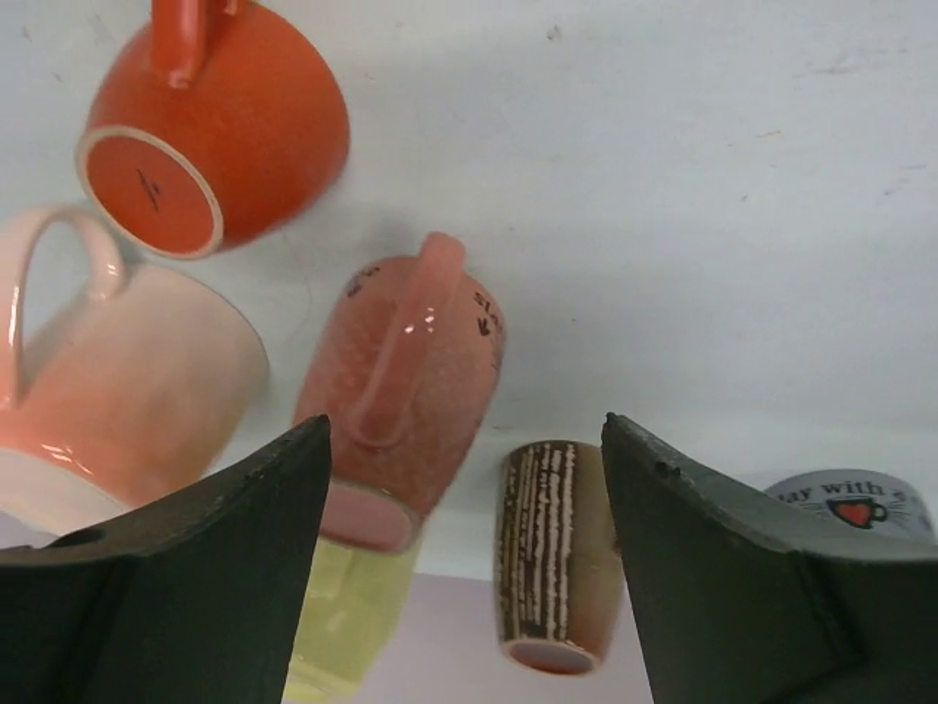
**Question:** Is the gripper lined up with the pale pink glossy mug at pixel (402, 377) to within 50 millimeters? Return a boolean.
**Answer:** True

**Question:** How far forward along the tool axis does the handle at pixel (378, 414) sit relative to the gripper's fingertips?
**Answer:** Around 0.9 centimeters.

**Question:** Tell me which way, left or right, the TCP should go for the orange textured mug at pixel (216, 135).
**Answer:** Left.

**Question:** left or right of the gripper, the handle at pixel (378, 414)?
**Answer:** Left.

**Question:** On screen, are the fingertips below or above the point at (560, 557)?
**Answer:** Above.

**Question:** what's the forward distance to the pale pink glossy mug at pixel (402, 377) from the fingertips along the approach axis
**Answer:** Around 1.8 centimeters.

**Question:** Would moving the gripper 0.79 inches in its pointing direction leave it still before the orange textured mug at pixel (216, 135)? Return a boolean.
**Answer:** True

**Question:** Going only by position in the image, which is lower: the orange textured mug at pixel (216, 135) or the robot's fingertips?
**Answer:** The robot's fingertips.

